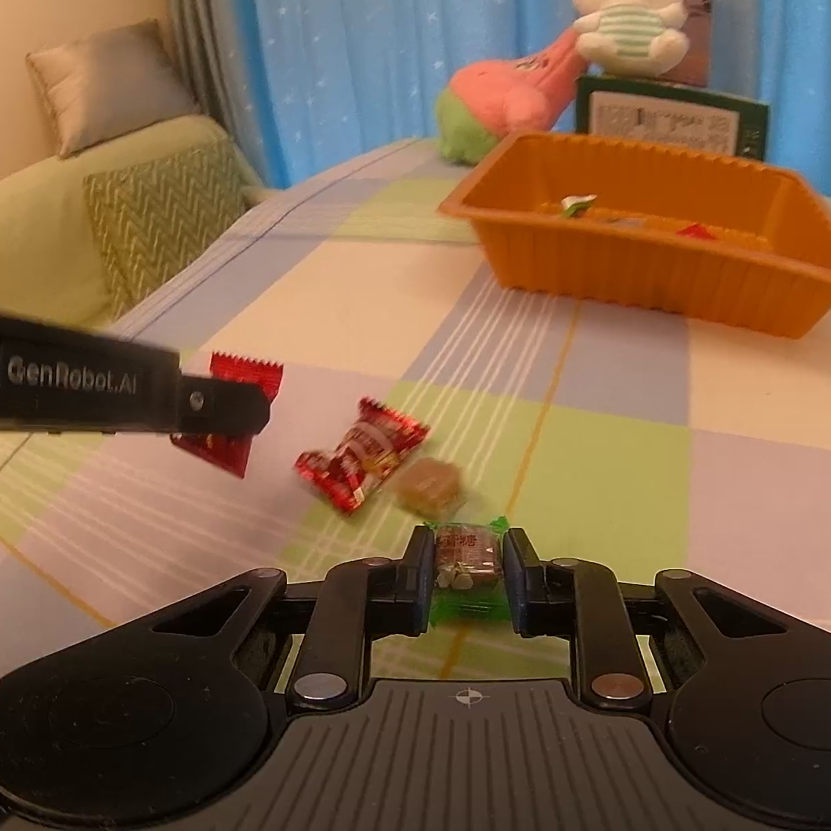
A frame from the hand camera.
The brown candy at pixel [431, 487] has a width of 25 mm.
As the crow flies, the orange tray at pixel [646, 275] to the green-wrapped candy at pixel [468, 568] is 228 mm.
